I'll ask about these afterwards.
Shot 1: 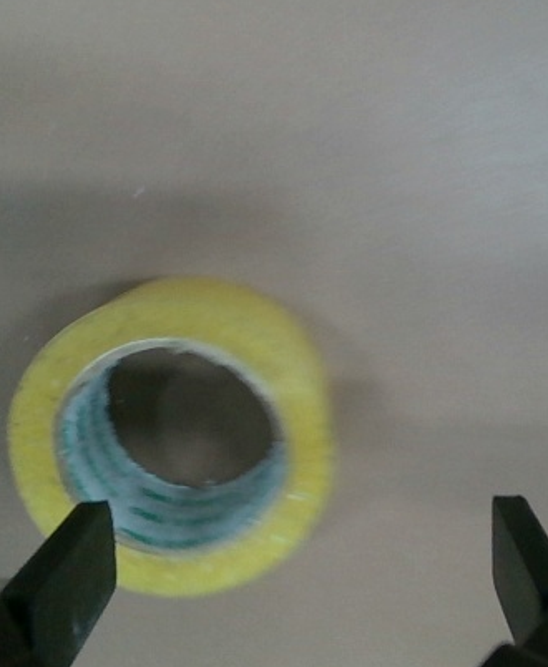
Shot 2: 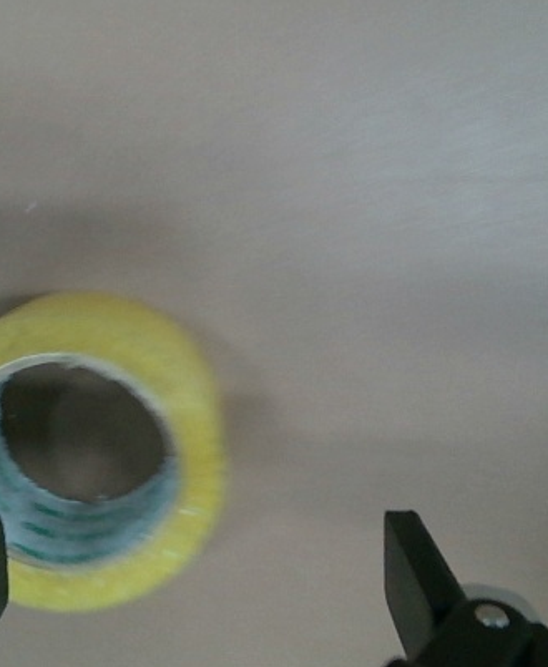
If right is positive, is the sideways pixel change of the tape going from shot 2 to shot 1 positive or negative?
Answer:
positive
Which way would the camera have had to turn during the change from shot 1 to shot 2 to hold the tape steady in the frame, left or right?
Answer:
left
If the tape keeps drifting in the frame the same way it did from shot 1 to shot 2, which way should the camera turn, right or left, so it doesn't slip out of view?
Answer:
left
